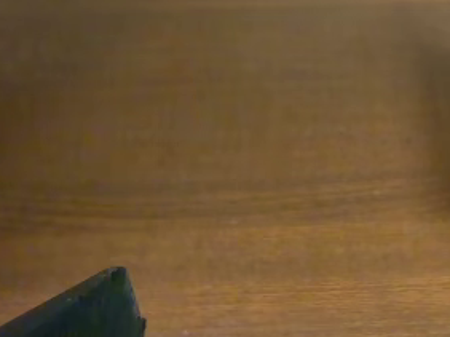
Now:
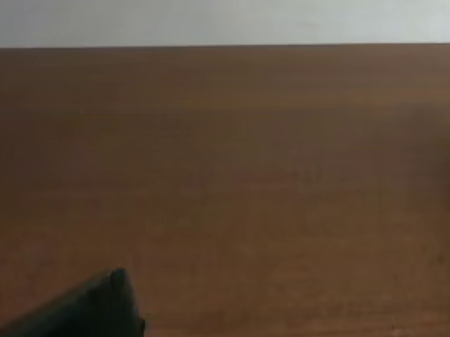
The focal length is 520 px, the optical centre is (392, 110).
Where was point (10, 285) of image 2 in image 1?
[117, 161]
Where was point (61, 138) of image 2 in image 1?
[112, 38]
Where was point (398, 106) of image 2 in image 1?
[381, 4]
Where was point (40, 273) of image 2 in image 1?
[135, 153]
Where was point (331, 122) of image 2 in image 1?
[327, 21]
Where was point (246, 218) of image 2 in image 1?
[270, 109]
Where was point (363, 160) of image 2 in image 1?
[353, 58]
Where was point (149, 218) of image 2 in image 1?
[199, 109]
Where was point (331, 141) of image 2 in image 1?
[328, 40]
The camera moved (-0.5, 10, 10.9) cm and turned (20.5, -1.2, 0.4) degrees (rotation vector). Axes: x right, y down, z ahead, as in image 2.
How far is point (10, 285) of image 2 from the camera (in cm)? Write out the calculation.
Match in image 1: (117, 161)
Lens distortion: too large to triangulate
Depth by eye ≈ 30.3 cm
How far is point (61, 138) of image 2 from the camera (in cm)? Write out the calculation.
Match in image 1: (112, 38)
Lens distortion: small
Corrected for the turn = (112, 38) rotated by (-20.5, 1.2, -0.4) degrees = (122, 228)
Parallax in y = 228 - 138 = 90 px
Pixels from centre = 228 - 110 = 118 px
Depth = (focal length · move down - pixels from centre · move ahead) / parallax = (520 · 10 - 118 · 10.9) / 90 = (5200 - 1286.2) / 90 = 3913.8 / 90 = 43.5 cm
